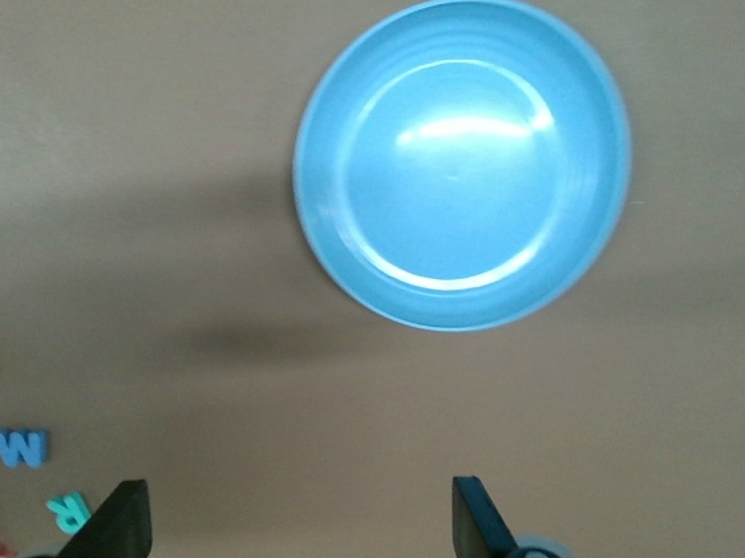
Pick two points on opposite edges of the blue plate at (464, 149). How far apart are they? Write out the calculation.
Real size ≈ 19.8 cm
Opposite edges: (294, 163), (628, 163)
Size in the image = 628 − 294 = 334 px
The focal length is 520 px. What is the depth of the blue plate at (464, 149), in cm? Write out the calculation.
Depth = focal length × real size ÷ size in the image = 520 × 19.8 ÷ 334 = 30.8 cm
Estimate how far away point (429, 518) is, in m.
0.408
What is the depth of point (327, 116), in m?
0.313
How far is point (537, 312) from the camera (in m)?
0.355
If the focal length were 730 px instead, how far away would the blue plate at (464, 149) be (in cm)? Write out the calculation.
Depth = focal length × real size ÷ size in the image = 730 × 19.8 ÷ 334 = 43.3 cm
